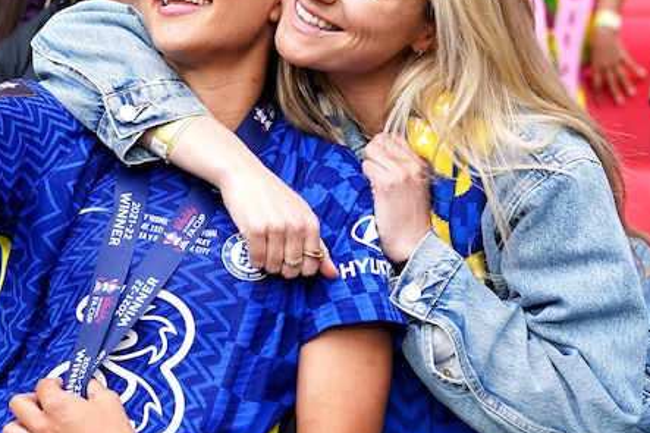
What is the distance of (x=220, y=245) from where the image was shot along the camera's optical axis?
2.14m

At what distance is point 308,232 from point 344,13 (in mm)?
459

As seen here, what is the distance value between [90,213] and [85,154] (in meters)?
0.10

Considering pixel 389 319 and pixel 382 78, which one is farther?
pixel 382 78

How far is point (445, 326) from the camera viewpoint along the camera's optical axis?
2.14 metres

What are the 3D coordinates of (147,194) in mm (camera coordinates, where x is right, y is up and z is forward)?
(-275, 34, 2198)

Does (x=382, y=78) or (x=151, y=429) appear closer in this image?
(x=151, y=429)

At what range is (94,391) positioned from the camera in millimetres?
1980

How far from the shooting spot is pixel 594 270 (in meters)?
2.23

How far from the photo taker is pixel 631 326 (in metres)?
2.24

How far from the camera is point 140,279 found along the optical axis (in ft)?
6.84

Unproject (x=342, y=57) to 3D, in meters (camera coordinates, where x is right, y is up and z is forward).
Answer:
(0.03, 0.27, 2.39)

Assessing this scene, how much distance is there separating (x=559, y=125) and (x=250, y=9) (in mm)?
547

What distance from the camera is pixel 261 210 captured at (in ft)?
6.76

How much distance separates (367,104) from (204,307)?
586mm

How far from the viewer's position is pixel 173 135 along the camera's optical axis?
2.17 meters

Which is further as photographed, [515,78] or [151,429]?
[515,78]

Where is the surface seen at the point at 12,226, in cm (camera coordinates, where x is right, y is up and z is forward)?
(-49, -2, 219)

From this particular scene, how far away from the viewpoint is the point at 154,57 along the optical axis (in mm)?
2343

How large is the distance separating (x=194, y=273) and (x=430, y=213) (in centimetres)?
43

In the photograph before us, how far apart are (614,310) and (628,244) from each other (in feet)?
0.48
